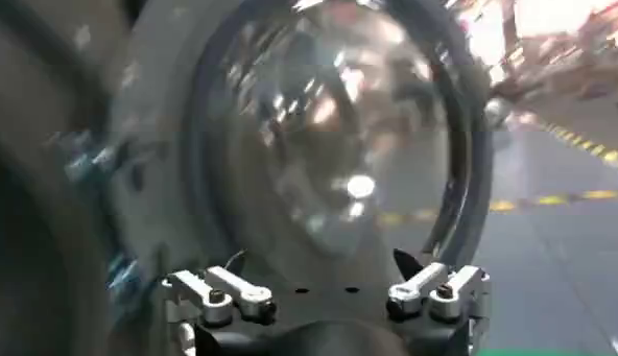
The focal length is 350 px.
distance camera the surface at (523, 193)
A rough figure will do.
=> 70 in
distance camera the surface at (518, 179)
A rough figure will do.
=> 79 in
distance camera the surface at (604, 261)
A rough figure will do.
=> 41 in
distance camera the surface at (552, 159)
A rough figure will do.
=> 88 in
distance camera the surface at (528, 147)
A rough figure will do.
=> 108 in
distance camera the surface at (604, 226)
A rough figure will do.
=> 49 in
